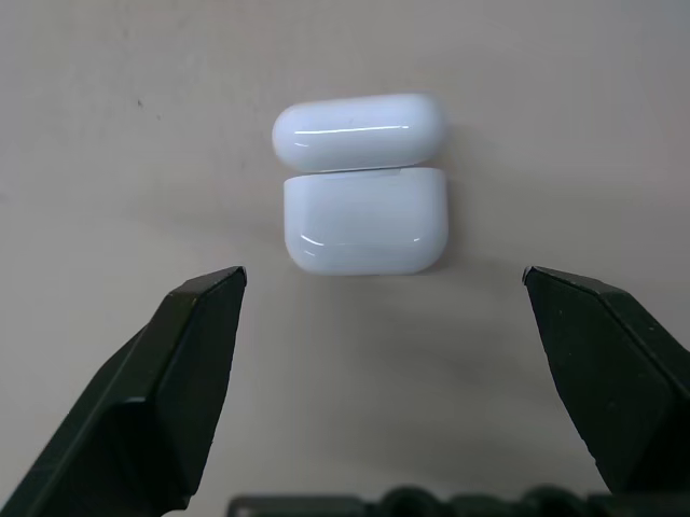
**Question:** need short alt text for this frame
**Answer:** Wrist view of a small glossy white case on a pale surface

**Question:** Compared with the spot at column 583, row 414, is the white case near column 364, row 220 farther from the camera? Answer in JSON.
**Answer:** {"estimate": true}

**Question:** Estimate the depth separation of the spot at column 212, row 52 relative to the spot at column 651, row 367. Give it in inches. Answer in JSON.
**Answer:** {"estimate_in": 3.4}

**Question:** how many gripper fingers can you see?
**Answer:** two

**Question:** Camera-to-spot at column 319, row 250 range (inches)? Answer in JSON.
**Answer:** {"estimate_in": 4.8}

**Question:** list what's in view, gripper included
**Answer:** glossy white case, dark gripper fingers, plain pale surface

